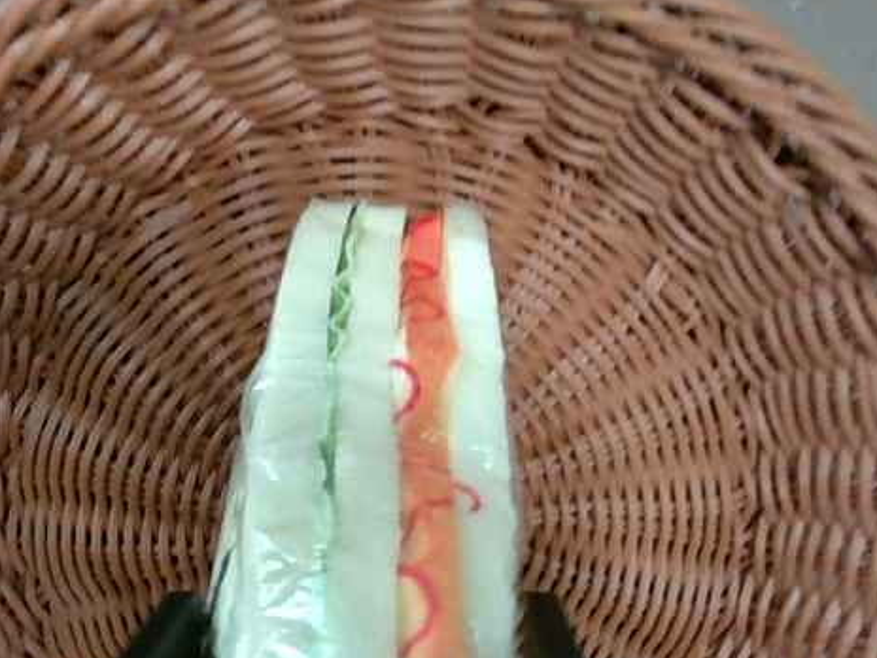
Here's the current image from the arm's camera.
What planar move lines the claw up with the basket seen at column 721, row 356, no forward motion?
(A) 3.8 inches to the right, 2.0 inches down (B) 3.8 inches to the right, 2.0 inches up (C) 3.8 inches to the left, 2.0 inches up (D) 3.8 inches to the left, 2.0 inches down
B

My hand camera: how far up or down to the sandwich seen at column 371, row 490 from my aim?
(A) 1.4 inches up (B) 1.4 inches down
A

What is the lateral distance, with direction, from the gripper tips to the sandwich seen at column 371, row 490?
0.1 inches to the right

